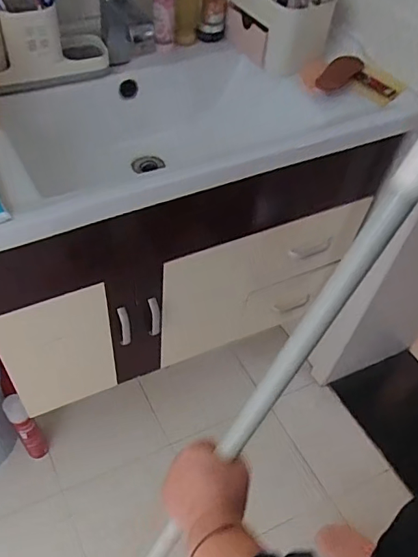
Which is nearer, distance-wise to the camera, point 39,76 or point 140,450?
point 39,76

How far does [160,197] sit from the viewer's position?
0.713 m

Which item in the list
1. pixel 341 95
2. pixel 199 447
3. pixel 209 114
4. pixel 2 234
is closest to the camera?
pixel 199 447

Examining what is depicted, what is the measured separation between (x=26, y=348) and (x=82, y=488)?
53.6 centimetres

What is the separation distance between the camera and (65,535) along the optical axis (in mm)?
1080

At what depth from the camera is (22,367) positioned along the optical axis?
85.7 centimetres

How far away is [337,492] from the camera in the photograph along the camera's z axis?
4.043 ft

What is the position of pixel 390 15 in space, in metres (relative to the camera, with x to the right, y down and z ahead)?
(0.324, -0.466, 0.997)

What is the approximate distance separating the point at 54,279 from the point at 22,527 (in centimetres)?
72.8

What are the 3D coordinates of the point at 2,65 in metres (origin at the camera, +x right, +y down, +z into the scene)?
(-0.340, -0.343, 0.824)

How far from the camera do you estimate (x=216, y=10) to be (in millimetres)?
1039

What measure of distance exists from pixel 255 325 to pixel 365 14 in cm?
64.0

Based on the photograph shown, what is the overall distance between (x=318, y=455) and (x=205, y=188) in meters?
0.901

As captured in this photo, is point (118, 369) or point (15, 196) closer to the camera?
point (15, 196)

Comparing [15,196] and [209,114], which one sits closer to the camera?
[15,196]

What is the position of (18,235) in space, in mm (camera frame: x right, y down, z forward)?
(-247, -54, 619)

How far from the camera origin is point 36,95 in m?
0.869

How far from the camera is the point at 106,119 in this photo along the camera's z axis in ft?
3.170

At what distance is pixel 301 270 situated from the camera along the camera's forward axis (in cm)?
111.6

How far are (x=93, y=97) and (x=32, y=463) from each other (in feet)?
2.904

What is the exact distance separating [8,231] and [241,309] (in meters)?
0.609

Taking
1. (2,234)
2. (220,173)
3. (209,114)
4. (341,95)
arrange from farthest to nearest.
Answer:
1. (209,114)
2. (341,95)
3. (220,173)
4. (2,234)

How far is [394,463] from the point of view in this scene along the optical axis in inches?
51.21
